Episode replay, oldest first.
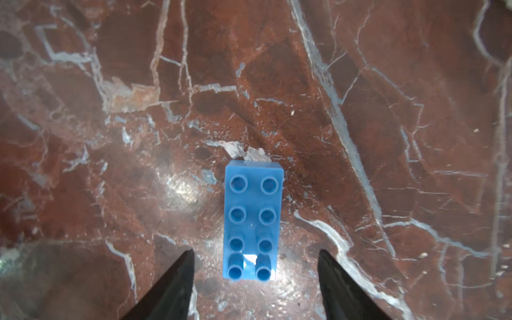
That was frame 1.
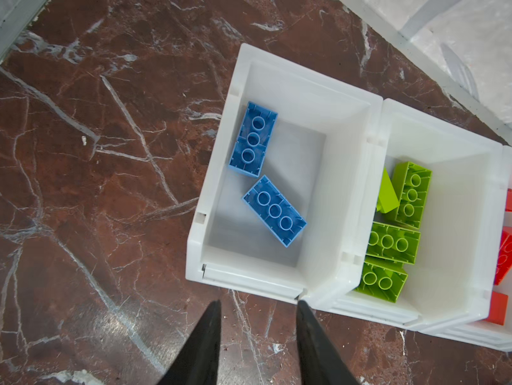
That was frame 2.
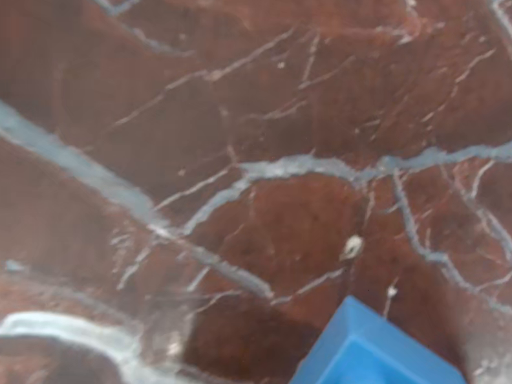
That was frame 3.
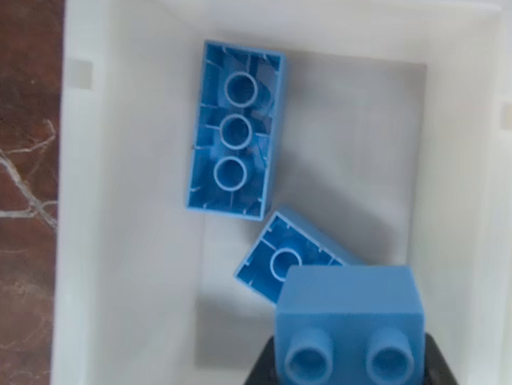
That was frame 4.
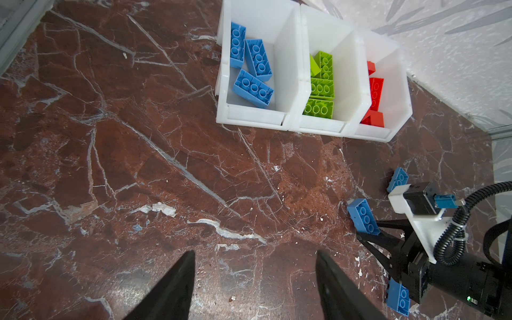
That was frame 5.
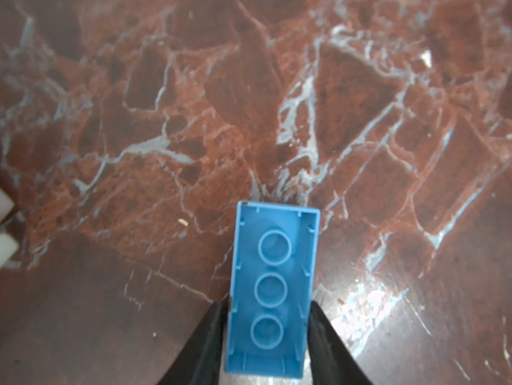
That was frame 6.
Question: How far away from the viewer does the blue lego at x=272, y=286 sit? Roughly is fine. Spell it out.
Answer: Eighty-nine millimetres

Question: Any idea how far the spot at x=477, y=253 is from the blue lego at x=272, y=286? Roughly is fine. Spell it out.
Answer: Ninety-five millimetres

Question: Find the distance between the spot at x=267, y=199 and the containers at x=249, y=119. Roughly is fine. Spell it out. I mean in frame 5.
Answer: One hundred twenty-six millimetres

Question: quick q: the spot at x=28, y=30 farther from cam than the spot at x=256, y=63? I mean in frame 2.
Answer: Yes

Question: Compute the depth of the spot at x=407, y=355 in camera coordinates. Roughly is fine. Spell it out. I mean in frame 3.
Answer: Eighty-one millimetres

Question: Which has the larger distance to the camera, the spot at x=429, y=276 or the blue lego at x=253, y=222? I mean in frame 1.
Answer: The spot at x=429, y=276

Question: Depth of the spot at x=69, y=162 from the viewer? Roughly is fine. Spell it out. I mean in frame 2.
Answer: Two hundred ten millimetres

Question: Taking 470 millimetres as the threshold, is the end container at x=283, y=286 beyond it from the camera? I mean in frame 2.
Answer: No

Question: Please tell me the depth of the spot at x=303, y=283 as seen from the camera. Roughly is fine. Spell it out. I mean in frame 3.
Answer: Ninety-six millimetres

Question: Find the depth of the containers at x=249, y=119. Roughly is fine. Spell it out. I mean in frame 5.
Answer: Two hundred seventy-three millimetres

